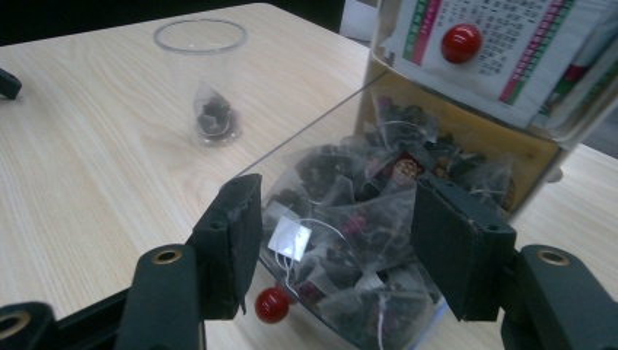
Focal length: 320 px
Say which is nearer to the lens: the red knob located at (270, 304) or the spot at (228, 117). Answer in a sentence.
Depth-wise, of the red knob located at (270, 304) and the spot at (228, 117), the nearer is the red knob located at (270, 304).
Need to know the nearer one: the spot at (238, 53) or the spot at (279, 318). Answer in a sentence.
The spot at (238, 53) and the spot at (279, 318) differ in depth, and the closer of them is the spot at (279, 318).
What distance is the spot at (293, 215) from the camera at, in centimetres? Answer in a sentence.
The estimated depth of the spot at (293, 215) from the camera is 18.9 cm.
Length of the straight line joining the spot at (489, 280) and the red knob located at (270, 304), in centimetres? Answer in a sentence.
distance from the spot at (489, 280) to the red knob located at (270, 304) is roughly 11.0 cm
